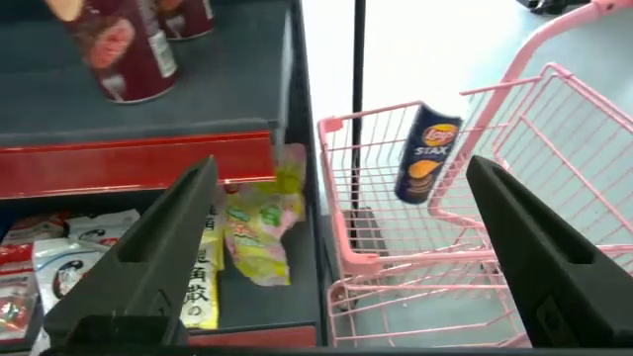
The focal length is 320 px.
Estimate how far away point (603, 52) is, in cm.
210.3
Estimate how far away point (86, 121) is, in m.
0.247
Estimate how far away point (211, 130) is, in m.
0.235
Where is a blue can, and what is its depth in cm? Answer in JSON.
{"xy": [433, 132], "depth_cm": 48.4}
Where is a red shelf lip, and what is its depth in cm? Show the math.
Location: (135, 164)
Opposite edges: (134, 140), (137, 189)
Span in pixels = sqrt((137 - 134)**2 + (189 - 140)**2) = 49 px
Real span ~ 3.7 cm
Depth = focal length * real span / span in pixels = 320 * 3.7 / 49 = 24.2 cm
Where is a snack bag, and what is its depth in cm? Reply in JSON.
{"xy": [264, 206], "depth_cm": 48.8}
